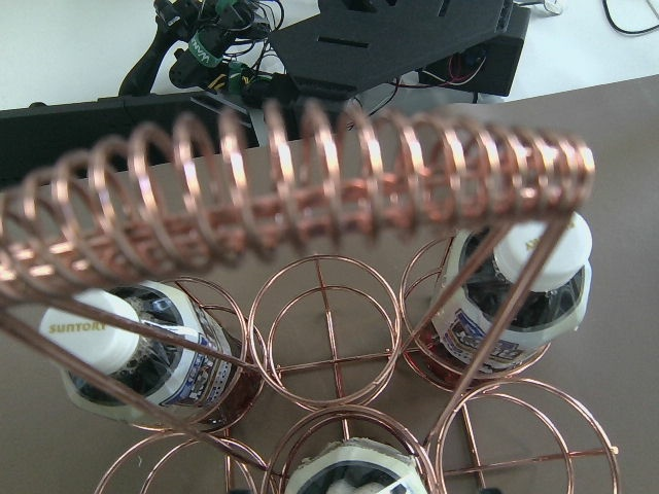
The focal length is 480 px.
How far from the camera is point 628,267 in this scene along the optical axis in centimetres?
39.0

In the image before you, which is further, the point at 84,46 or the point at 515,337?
the point at 84,46

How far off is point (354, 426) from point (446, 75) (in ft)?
1.356

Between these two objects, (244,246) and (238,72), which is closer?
(244,246)

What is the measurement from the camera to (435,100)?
0.592m

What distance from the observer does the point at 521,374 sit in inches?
14.20

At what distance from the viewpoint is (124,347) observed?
0.176m

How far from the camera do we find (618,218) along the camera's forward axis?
408 mm

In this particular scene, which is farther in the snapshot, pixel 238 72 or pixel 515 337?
pixel 238 72

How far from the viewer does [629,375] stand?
35.5 centimetres

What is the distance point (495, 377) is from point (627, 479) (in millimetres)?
164

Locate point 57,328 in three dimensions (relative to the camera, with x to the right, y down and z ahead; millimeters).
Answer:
(-97, 28, 169)

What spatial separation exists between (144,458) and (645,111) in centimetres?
52.9

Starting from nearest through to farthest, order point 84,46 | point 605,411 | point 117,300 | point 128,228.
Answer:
point 128,228
point 117,300
point 605,411
point 84,46

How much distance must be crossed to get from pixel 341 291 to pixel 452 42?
270 mm

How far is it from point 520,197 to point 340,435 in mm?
319

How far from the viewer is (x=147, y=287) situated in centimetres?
21.1

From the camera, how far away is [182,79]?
1.859 feet

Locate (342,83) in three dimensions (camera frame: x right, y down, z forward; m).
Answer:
(0.012, -0.159, 0.458)

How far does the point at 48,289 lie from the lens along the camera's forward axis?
63mm

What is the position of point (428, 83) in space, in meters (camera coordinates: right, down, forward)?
(0.121, -0.203, 0.586)

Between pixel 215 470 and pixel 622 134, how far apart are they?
45.3 cm

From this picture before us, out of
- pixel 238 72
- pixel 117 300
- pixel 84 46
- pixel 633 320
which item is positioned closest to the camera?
pixel 117 300
